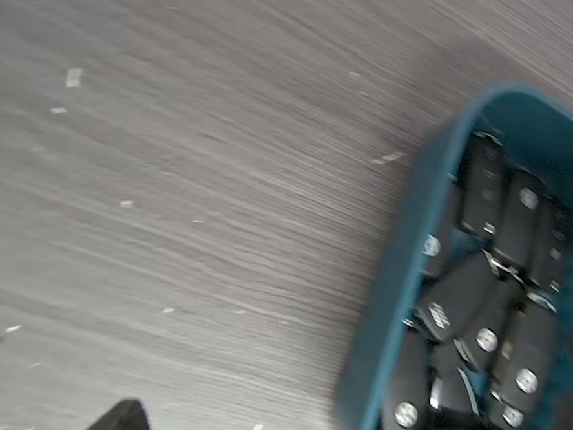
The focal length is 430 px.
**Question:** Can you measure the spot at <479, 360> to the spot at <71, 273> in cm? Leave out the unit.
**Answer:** 24.4

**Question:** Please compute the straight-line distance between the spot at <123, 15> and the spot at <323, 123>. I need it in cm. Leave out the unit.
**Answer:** 12.8

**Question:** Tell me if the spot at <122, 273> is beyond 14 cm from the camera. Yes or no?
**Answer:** yes

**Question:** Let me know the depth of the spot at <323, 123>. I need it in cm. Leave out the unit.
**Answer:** 27.6

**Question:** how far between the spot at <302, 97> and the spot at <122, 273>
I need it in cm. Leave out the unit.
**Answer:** 14.0

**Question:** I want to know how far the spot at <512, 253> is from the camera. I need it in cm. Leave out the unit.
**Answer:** 28.3

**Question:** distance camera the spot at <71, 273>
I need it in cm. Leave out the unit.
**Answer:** 23.9

